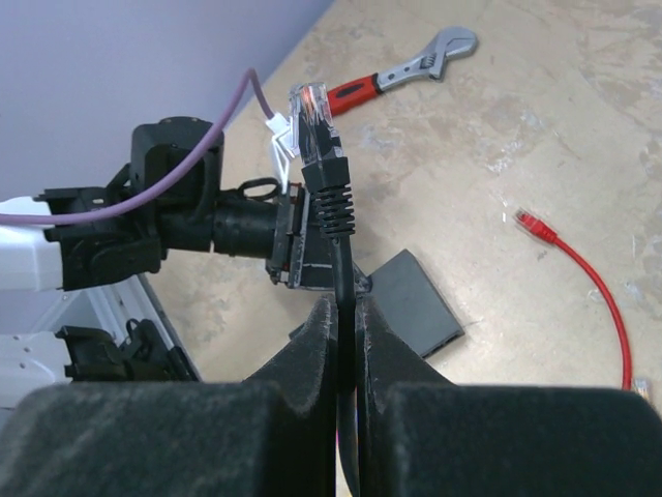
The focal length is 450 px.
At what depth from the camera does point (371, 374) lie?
0.267ft

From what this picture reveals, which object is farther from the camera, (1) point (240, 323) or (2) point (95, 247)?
(1) point (240, 323)

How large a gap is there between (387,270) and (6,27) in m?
0.500

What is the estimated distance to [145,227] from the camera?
1.251 ft

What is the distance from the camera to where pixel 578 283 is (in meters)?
0.385

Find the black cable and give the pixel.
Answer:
[344, 260]

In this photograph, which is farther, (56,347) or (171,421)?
(56,347)

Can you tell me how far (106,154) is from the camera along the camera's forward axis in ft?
2.182

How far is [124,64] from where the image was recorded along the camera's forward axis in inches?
23.89

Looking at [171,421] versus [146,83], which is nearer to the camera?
[171,421]

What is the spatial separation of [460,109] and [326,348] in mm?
465

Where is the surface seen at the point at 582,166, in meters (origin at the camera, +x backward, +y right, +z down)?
(-0.414, 0.240, -0.078)

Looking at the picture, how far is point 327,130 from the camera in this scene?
0.122 metres

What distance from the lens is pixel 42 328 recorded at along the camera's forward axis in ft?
2.490

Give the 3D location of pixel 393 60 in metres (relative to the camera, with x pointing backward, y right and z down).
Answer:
(-0.571, 0.081, -0.239)

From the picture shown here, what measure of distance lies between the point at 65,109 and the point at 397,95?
42.9 cm

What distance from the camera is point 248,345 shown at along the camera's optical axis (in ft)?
1.785

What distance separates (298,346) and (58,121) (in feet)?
2.109
